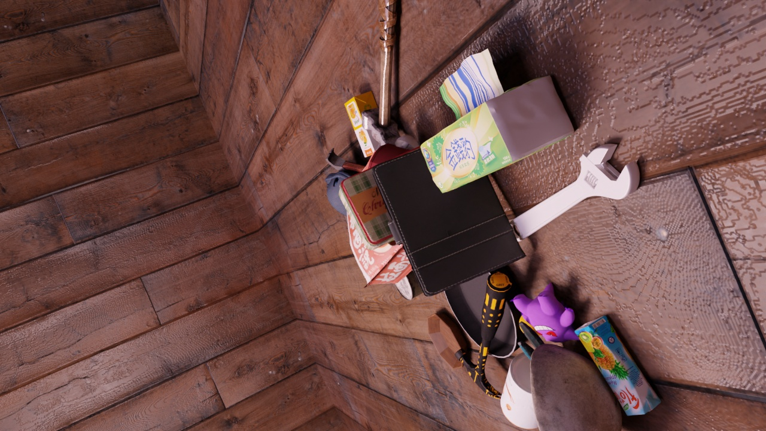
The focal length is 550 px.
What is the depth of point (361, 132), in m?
1.074
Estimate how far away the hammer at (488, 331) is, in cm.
91.2
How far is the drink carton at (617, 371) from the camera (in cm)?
71.1
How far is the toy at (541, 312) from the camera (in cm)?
78.5
